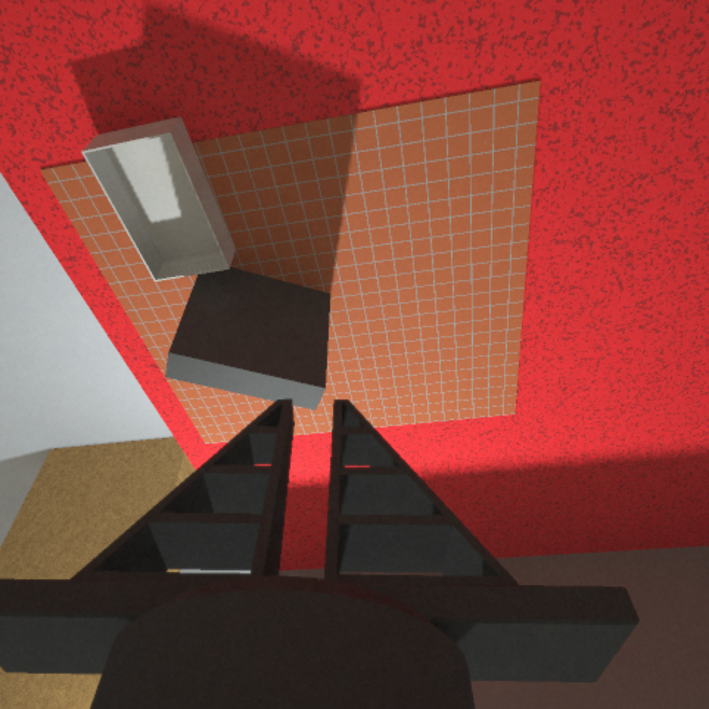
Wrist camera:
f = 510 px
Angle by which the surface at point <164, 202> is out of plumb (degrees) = 90
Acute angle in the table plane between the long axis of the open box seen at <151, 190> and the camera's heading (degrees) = 11
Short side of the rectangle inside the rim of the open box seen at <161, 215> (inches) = 2.6
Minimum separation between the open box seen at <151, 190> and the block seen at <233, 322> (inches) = 0.2
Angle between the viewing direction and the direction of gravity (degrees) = 45
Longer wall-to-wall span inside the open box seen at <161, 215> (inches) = 4.6
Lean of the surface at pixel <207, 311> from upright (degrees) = 0
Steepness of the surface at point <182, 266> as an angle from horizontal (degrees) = 89
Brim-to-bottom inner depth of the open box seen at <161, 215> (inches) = 1.1
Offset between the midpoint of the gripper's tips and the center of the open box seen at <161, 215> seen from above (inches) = 6.9
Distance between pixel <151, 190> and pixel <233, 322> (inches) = 5.0
